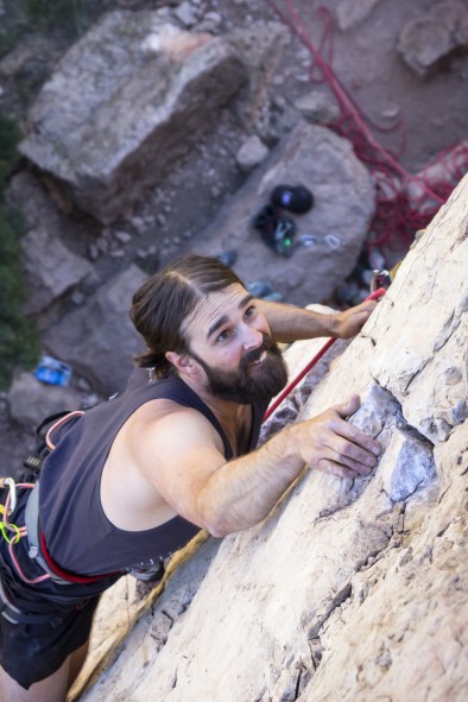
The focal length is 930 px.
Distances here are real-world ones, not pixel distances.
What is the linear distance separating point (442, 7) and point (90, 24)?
2.39 meters

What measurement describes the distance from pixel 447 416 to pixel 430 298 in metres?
0.33

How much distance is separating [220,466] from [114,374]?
353 centimetres

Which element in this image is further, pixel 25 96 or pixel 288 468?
pixel 25 96

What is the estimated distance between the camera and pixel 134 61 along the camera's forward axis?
19.4ft

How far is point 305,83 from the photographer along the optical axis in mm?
6179

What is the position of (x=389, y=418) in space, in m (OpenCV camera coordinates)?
(0.31, 0.13, 1.88)

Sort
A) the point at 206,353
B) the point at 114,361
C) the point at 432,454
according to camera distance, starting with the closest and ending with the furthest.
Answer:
the point at 432,454
the point at 206,353
the point at 114,361

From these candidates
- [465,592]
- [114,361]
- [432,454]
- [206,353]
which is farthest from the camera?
[114,361]

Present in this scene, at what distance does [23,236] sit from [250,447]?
3.47 meters

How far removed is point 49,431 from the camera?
8.96 ft

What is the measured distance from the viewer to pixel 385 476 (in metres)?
1.80

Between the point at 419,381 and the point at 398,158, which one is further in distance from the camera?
the point at 398,158

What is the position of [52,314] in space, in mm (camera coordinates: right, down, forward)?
(-1132, -231, 5762)

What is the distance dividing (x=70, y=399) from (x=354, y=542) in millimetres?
3964

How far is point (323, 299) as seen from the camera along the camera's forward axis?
543cm

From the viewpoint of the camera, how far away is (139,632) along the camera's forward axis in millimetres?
2630

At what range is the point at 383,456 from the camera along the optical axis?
1836mm

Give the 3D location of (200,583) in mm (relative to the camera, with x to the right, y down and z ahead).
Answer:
(-90, 610, 2472)

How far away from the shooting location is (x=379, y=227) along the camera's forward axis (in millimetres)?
5763

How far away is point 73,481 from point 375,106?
445 centimetres

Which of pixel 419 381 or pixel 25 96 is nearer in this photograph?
pixel 419 381

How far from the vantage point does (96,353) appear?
5529 mm
